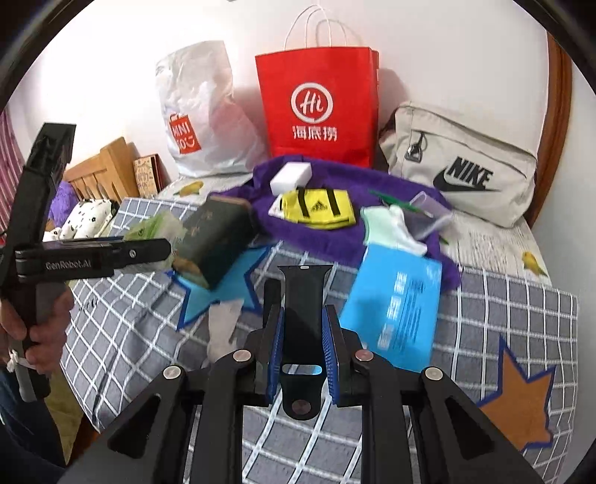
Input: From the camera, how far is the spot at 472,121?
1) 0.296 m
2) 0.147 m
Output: 1)
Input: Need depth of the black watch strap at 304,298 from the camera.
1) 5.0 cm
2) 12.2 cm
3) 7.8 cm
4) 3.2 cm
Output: 2)
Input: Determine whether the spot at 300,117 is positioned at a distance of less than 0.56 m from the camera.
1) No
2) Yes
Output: 2)
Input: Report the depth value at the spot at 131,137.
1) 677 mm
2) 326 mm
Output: 1)
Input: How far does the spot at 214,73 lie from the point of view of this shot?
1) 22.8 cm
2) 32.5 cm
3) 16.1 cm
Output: 2)
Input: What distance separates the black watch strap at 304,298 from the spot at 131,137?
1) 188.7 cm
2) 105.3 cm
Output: 2)
